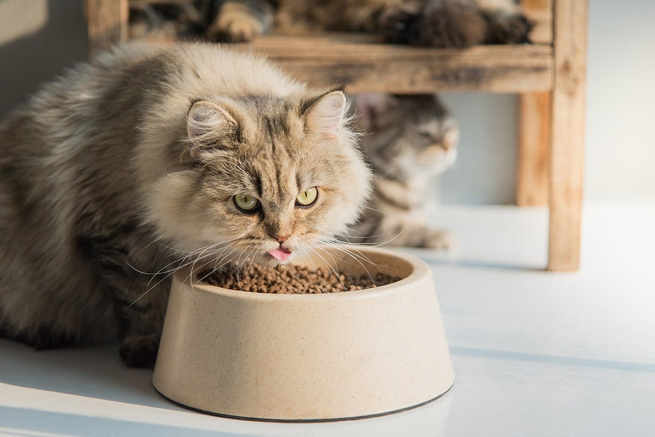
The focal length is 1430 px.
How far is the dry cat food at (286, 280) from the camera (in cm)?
97.8
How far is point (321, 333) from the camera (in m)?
0.888
